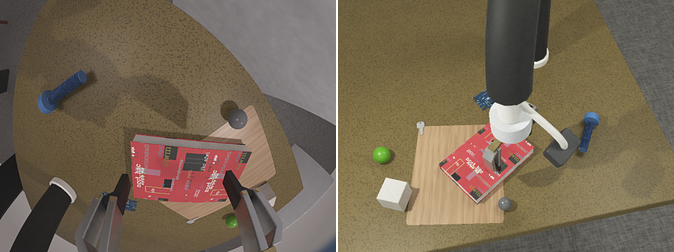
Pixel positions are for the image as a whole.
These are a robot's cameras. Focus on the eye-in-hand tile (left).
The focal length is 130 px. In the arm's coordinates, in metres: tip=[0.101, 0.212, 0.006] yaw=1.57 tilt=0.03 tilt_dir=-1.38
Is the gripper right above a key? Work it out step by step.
Key: pixel (191, 220)
Spot straight below the gripper: (176, 152)
Error right in the image ≈ 0.049 m
Error up in the image ≈ -0.252 m
Image right, in the arm's axes = (cos(yaw), sin(yaw)) = (cos(1.57), sin(1.57)) = (0.001, 1.000)
Image up, in the arm's axes = (-sin(yaw), cos(yaw)) = (-1.000, 0.001)
Move = error right × image right + error up × image up = 0.049 × (0.001, 1.000) + (-0.252) × (-1.000, 0.001) = (0.252, 0.049) m
New position = tip + move = (0.101, 0.212) + (0.252, 0.049) = (0.353, 0.261) m
Length of the move = √(0.252² + 0.049²) = 0.257 m
Lined up (within 0.02 m)? 0.257 ≥ 0.02, so no
